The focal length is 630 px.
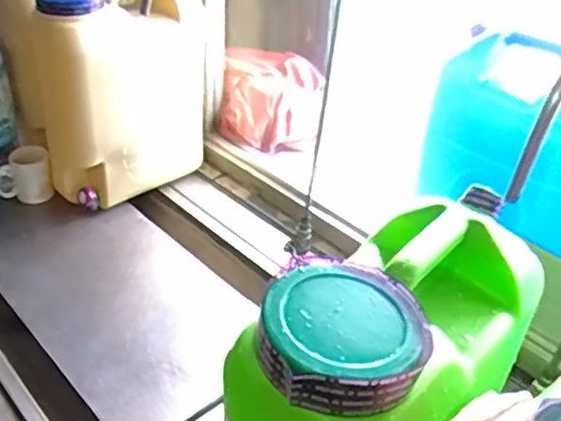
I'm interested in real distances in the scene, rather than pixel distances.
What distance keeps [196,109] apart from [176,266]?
42.2 centimetres

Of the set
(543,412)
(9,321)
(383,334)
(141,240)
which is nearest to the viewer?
(543,412)

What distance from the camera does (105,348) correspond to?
38.40 inches

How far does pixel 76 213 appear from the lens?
1326 millimetres

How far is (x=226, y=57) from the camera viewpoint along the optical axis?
150.2 centimetres

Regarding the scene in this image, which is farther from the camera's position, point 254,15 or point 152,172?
point 254,15

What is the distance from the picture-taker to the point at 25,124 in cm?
132.8

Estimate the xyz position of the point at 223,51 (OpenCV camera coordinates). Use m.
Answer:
(-0.135, -0.369, 1.473)

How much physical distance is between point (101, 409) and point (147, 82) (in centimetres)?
68.0

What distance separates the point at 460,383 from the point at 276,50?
1.183 m

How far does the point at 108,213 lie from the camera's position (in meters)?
1.322

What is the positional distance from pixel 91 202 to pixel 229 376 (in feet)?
2.876

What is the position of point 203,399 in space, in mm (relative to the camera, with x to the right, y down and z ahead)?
(-116, 285, 927)

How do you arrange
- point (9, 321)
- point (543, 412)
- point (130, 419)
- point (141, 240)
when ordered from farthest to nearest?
point (141, 240) > point (9, 321) > point (130, 419) > point (543, 412)

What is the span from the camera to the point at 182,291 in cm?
112.4

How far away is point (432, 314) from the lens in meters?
0.594

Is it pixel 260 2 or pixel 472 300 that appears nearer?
pixel 472 300

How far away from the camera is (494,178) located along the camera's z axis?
108.2 centimetres

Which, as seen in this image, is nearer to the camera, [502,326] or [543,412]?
[543,412]

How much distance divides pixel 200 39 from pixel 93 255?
53.1 centimetres

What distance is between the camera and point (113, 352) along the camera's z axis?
0.975 meters

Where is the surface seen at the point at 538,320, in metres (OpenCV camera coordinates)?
(0.333, 0.145, 0.869)

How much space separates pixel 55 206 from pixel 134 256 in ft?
0.922
